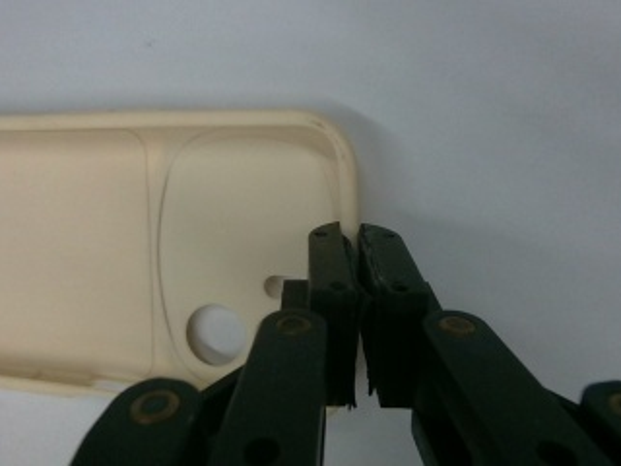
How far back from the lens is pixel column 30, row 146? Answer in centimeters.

10.3

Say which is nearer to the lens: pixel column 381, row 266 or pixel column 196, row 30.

pixel column 381, row 266

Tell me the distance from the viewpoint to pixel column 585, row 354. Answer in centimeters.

10.9

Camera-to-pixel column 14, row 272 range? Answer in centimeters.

11.3

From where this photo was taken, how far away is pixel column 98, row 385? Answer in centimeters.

11.1

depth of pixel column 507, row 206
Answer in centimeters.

10.8

